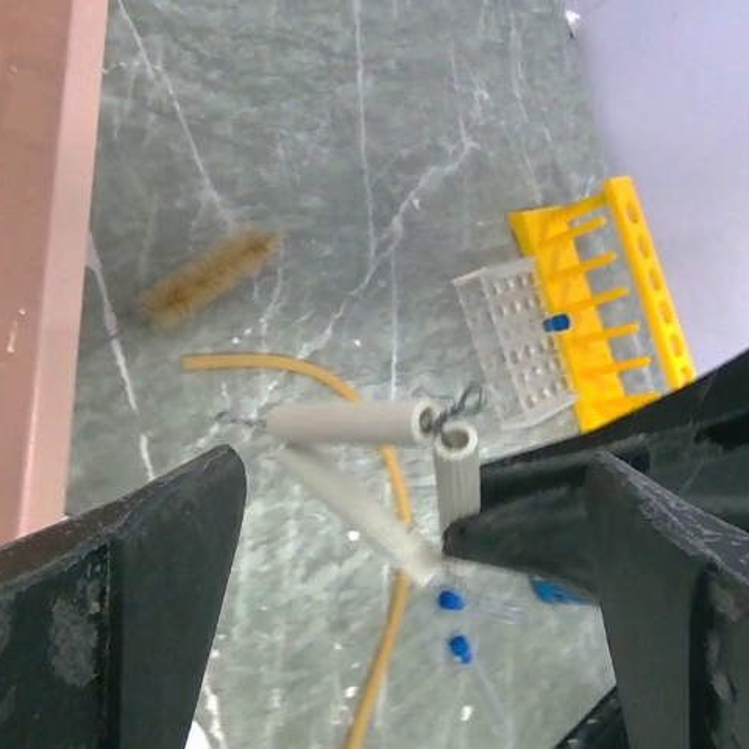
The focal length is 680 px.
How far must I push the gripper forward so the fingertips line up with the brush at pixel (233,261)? 23.4 cm
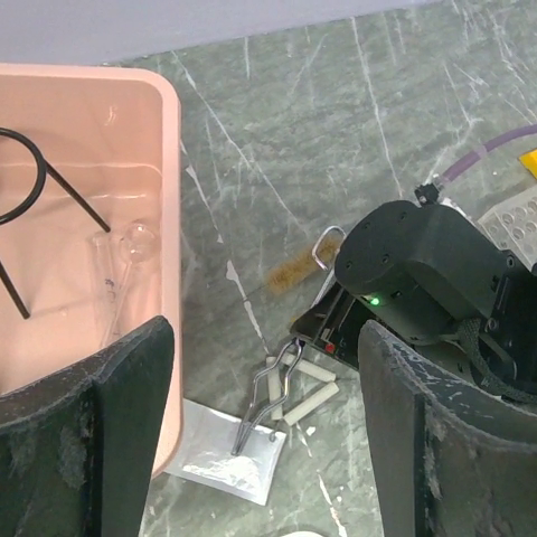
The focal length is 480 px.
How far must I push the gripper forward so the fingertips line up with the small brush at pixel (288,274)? 21.9 cm
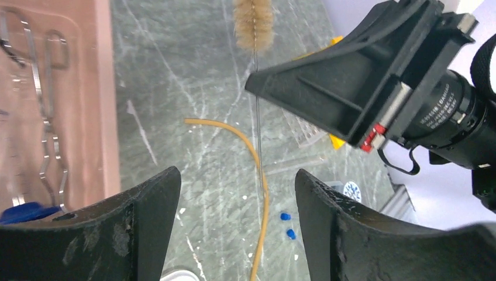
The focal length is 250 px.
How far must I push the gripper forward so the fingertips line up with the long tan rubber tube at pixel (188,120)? 19.7 cm
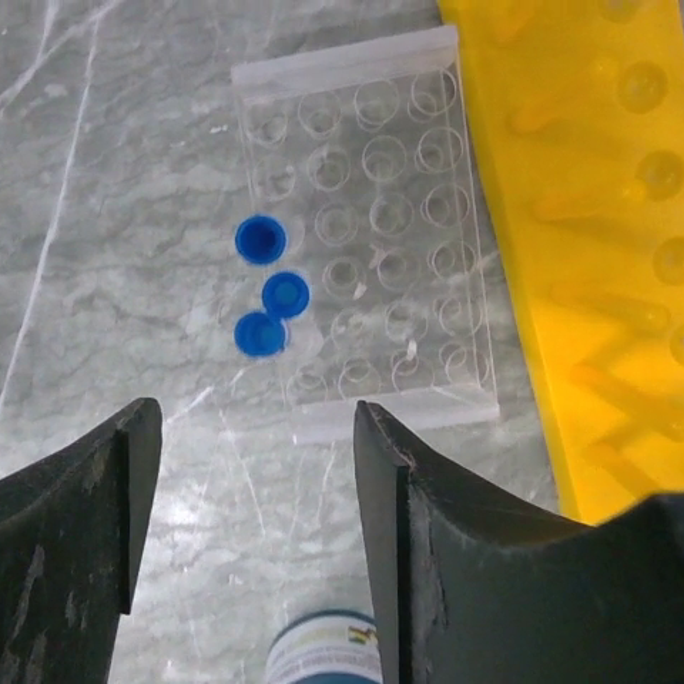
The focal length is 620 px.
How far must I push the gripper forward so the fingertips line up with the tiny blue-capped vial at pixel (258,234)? 4.3 cm
